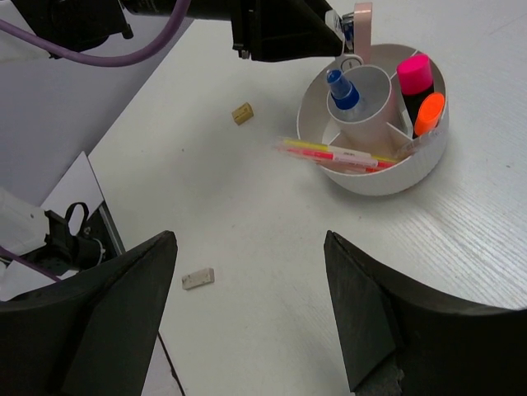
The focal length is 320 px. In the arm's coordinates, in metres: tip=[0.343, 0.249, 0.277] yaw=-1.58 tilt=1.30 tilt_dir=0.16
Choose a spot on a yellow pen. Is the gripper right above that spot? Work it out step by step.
Yellow pen: at (309, 145)
Where the gripper would land: (374, 292)
Offset right in the picture ≈ -0.023 m
Offset up in the picture ≈ 0.131 m
Picture right, in the arm's axes = (cos(yaw), sin(yaw)) = (cos(-1.58), sin(-1.58)) = (-0.009, -1.000)
Picture up, in the arm's axes = (-sin(yaw), cos(yaw)) = (1.000, -0.009)
Move = offset right · picture right + offset up · picture up = -0.023 · (-0.009, -1.000) + 0.131 · (1.000, -0.009) = (0.131, 0.022) m
Goal = tip + move = (0.343, 0.249) + (0.131, 0.022) = (0.474, 0.271) m
Distance to move = √(0.131² + 0.022²) = 0.133 m
Lined up (within 0.02 m)? 0.133 ≥ 0.02, so no
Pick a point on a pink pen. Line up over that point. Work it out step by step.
Pink pen: at (349, 161)
Where the gripper would land: (374, 292)
Offset right in the picture ≈ 0.009 m, ignoring height (the point only appears left of the landing spot because of the viewpoint)
Offset up in the picture ≈ 0.117 m
Picture right, in the arm's axes = (cos(yaw), sin(yaw)) = (cos(-1.58), sin(-1.58)) = (-0.009, -1.000)
Picture up, in the arm's axes = (-sin(yaw), cos(yaw)) = (1.000, -0.009)
Move = offset right · picture right + offset up · picture up = 0.009 · (-0.009, -1.000) + 0.117 · (1.000, -0.009) = (0.117, -0.010) m
Goal = tip + move = (0.343, 0.249) + (0.117, -0.010) = (0.460, 0.239) m
Distance to move = √(0.117² + (-0.010)²) = 0.117 m
Already lined up (within 0.02 m)? 0.117 ≥ 0.02, so no
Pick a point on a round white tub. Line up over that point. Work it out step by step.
Round white tub: at (388, 180)
Where the gripper would land: (374, 292)
Offset right in the picture ≈ 0.039 m
Offset up in the picture ≈ 0.098 m
Picture right, in the arm's axes = (cos(yaw), sin(yaw)) = (cos(-1.58), sin(-1.58)) = (-0.009, -1.000)
Picture up, in the arm's axes = (-sin(yaw), cos(yaw)) = (1.000, -0.009)
Move = offset right · picture right + offset up · picture up = 0.039 · (-0.009, -1.000) + 0.098 · (1.000, -0.009) = (0.098, -0.040) m
Goal = tip + move = (0.343, 0.249) + (0.098, -0.040) = (0.441, 0.209) m
Distance to move = √(0.098² + (-0.040)²) = 0.106 m
Already lined up (within 0.02 m)? 0.106 ≥ 0.02, so no
